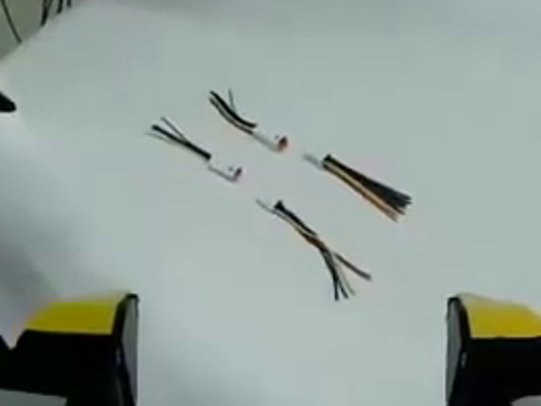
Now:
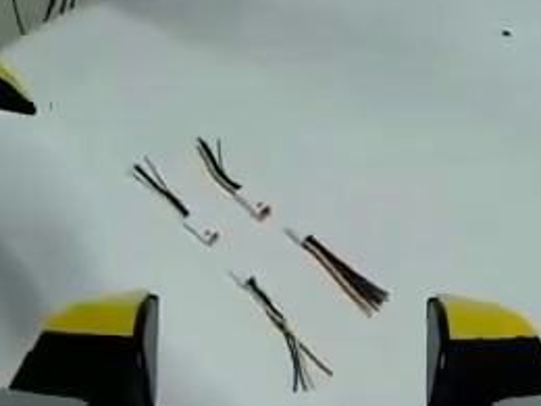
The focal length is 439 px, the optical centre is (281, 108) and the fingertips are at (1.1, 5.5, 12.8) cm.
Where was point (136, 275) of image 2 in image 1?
[164, 221]
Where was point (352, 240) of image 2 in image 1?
[368, 155]
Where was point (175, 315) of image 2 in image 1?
[210, 248]
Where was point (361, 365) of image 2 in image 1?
[395, 267]
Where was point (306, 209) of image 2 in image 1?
[324, 136]
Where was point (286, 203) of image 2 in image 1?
[300, 133]
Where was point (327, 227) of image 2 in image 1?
[345, 148]
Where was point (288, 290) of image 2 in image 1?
[315, 208]
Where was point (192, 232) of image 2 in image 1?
[216, 172]
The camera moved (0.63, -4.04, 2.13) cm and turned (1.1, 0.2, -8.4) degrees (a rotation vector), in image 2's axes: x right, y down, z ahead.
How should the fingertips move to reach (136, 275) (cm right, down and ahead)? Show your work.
Same point in image 1: (164, 221)
Lens distortion: too large to triangulate
Depth ~ 26.4 cm
Right of the camera ~ -9.6 cm
Down from the camera ~ 11.1 cm
From the fingertips = (right, down, depth) - fingertips = (-9.6, 11.1, 26.4) - (1.1, 5.5, 12.8) = (-10.7, 5.6, 13.6) cm
Between the fingers? no
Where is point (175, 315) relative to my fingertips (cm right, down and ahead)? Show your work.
Same point in image 1: (210, 248)
Lens distortion: too large to triangulate
Depth ~ 24.3 cm
Right of the camera ~ -6.5 cm
Down from the camera ~ 12.7 cm
From the fingertips = (right, down, depth) - fingertips = (-6.5, 12.7, 24.3) - (1.1, 5.5, 12.8) = (-7.6, 7.2, 11.5) cm
Between the fingers? no
